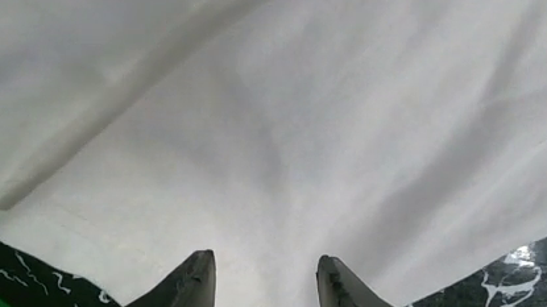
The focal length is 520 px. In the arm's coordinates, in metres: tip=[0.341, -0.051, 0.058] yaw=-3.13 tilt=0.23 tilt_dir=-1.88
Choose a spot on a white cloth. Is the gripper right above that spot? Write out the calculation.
White cloth: pixel (401, 77)
Where the gripper would land: (260, 185)
Gap right in the picture ≈ 0.042 m
Gap up in the picture ≈ 0.041 m
Picture right, in the arm's axes = (cos(yaw), sin(yaw)) = (cos(-3.13), sin(-3.13)) = (-1.000, -0.012)
Picture up, in the arm's axes = (-sin(yaw), cos(yaw)) = (0.012, -1.000)
Move = gap right × picture right + gap up × picture up = 0.042 × (-1.000, -0.012) + 0.041 × (0.012, -1.000) = (-0.042, -0.042) m
New position = tip + move = (0.341, -0.051) + (-0.042, -0.042) = (0.299, -0.093) m
Distance to move = √((-0.042)² + (-0.042)²) = 0.059 m
Lined up (within 0.02 m)? 0.059 ≥ 0.02, so no
